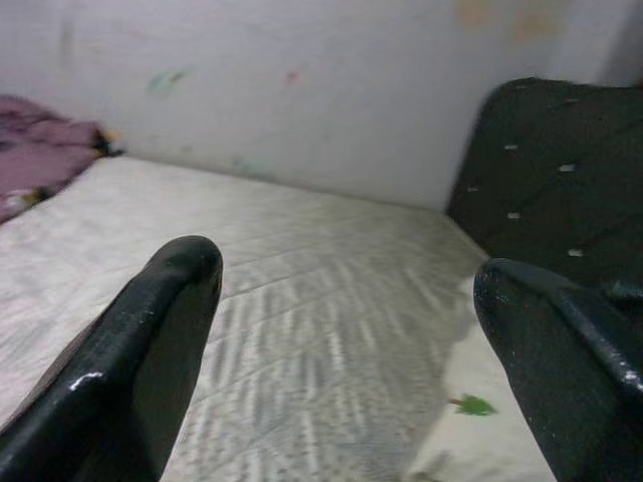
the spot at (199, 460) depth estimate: 48.4 centimeters
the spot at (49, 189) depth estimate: 102.3 centimeters
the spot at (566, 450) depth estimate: 6.9 centimeters
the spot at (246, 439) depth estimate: 52.5 centimeters
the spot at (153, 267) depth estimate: 8.0 centimeters
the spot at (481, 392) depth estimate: 53.6 centimeters
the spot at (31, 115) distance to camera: 129.4 centimeters
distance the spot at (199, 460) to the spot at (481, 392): 36.4 centimeters
